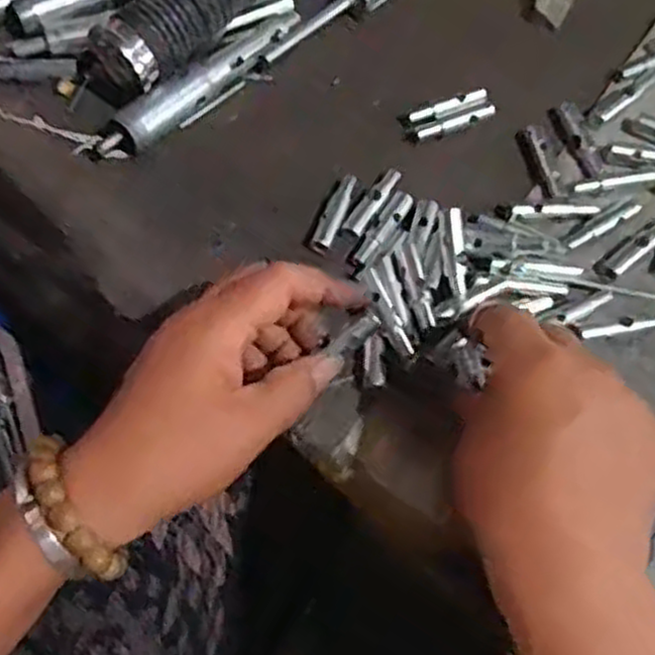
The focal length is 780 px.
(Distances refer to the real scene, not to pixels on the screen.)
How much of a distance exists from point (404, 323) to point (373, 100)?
16.1cm

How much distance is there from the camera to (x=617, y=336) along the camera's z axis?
1.411ft

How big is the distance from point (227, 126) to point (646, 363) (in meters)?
0.275

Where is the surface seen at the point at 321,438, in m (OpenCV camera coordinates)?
(-0.004, 0.056, 0.390)

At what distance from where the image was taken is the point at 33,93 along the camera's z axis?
47.5 centimetres

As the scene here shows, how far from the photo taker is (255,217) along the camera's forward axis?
45.4 centimetres

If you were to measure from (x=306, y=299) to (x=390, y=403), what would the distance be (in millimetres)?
82

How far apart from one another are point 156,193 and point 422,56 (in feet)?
0.638

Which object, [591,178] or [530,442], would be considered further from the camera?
[591,178]

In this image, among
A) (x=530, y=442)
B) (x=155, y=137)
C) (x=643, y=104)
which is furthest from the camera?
(x=643, y=104)

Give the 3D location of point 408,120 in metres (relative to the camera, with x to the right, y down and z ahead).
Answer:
(0.047, -0.123, 0.482)

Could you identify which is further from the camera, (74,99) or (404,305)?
(74,99)

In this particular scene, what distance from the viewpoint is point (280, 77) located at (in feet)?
1.618

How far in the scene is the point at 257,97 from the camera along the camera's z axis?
0.488 m

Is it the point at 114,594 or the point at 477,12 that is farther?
the point at 477,12

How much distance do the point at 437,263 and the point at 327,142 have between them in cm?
10.5

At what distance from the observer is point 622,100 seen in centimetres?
50.5

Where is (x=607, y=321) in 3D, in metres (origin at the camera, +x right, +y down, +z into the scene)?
(0.150, -0.002, 0.434)

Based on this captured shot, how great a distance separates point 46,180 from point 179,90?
9.2 cm

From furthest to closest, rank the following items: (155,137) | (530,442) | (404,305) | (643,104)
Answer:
1. (643,104)
2. (155,137)
3. (404,305)
4. (530,442)

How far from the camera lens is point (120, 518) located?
309 mm

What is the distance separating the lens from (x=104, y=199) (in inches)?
17.60

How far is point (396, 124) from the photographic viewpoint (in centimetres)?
48.9
